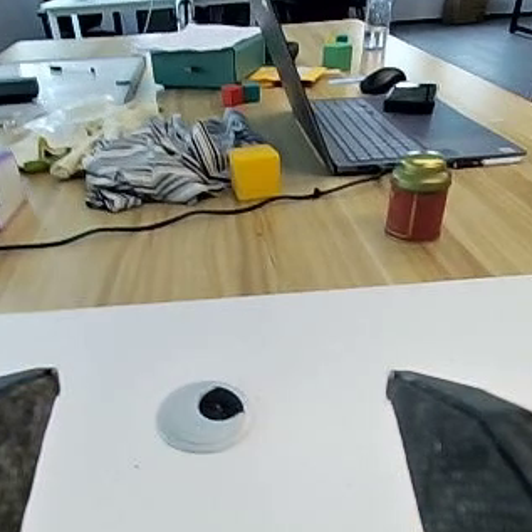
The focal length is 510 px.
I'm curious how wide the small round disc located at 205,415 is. Roughly 5.5 centimetres
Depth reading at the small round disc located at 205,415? Roughly 31.5 centimetres
